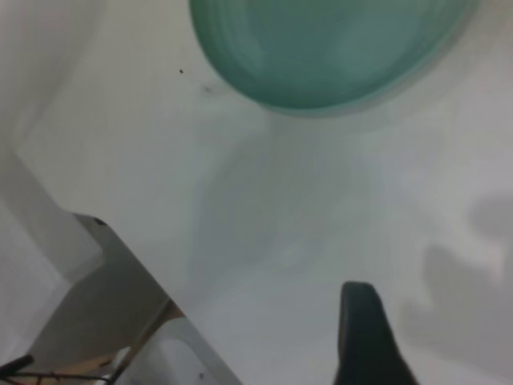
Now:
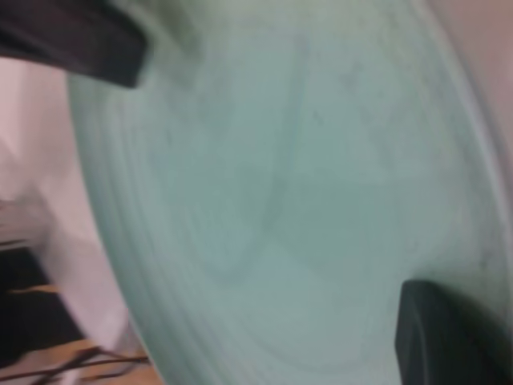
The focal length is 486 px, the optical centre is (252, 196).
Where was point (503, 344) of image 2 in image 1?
on the gripper
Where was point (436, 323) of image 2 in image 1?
on the gripper
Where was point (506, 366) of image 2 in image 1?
on the gripper
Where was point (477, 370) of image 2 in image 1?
on the gripper
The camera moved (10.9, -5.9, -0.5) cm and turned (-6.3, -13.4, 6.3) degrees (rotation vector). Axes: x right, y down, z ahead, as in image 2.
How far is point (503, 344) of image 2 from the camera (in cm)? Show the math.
In image 1: it moves with the camera, so can't triangulate
Depth ≈ 11.0 cm
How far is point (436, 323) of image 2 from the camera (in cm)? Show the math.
In image 1: it moves with the camera, so can't triangulate
Depth ≈ 10.0 cm
